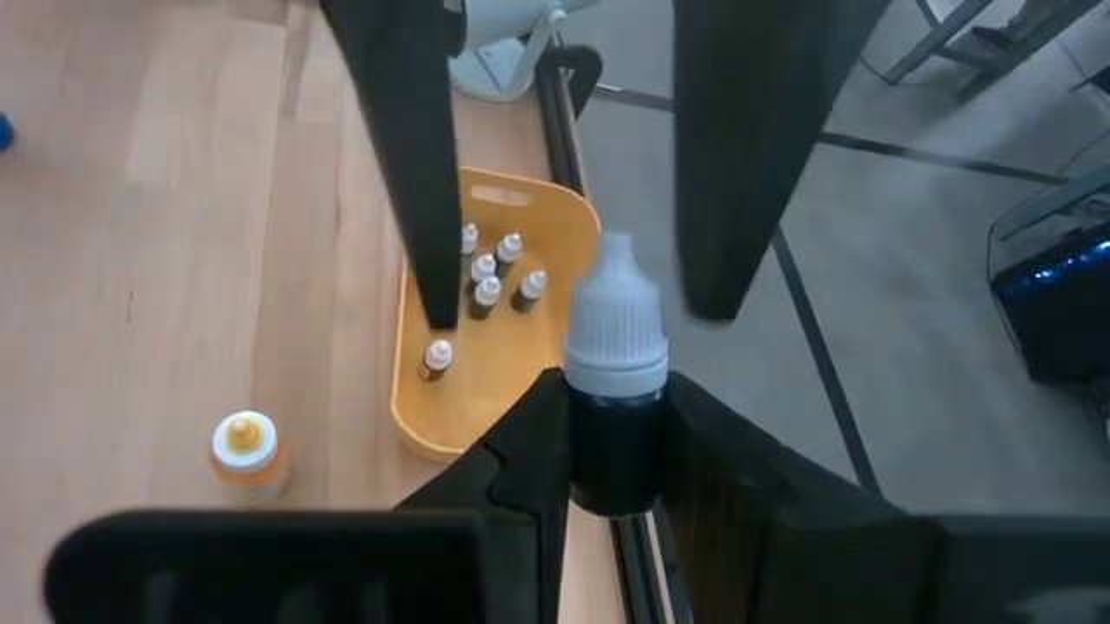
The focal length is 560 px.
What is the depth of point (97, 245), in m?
0.367
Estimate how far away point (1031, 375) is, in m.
2.118
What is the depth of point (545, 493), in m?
0.072
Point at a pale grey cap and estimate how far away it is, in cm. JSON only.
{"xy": [616, 390], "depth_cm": 9.3}
